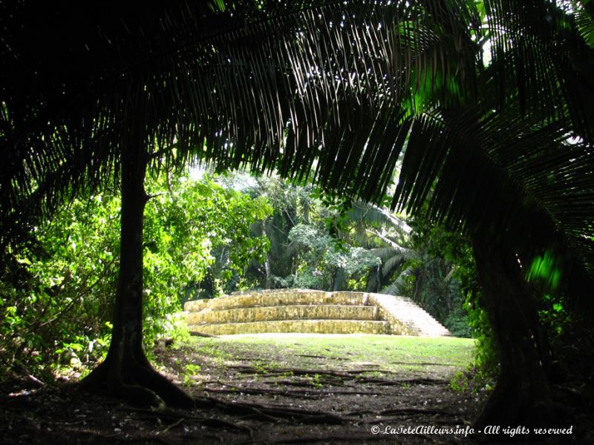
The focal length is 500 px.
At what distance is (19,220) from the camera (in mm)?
3541

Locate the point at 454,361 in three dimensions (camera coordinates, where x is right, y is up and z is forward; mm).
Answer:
(3604, -3195, 11484)

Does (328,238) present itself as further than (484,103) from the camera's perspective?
Yes

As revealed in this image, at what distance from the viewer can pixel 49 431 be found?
4637 millimetres

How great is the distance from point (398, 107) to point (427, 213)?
0.67m

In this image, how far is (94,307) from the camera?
310 inches

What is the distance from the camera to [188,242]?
9453 mm

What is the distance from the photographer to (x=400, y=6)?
2.33 meters

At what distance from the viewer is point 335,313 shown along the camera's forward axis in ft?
71.2

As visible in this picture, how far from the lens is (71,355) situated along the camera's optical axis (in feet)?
24.4

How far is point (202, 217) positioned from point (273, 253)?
24815 mm

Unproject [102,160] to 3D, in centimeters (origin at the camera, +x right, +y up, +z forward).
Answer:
(-89, 29, 230)

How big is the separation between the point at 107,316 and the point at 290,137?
7014 mm

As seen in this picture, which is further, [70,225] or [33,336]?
[70,225]

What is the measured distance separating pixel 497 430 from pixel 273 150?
11.7ft

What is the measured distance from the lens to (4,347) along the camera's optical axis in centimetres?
636

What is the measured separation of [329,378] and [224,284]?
78.7ft

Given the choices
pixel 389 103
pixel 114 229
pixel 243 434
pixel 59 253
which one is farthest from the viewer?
pixel 114 229

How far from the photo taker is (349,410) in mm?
6371

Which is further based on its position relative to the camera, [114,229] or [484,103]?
[114,229]

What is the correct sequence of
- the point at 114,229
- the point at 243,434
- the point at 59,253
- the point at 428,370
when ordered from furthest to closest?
the point at 428,370
the point at 114,229
the point at 59,253
the point at 243,434

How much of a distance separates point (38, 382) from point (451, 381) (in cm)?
571

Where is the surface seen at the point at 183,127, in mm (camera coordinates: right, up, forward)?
(-511, 431, 2260)
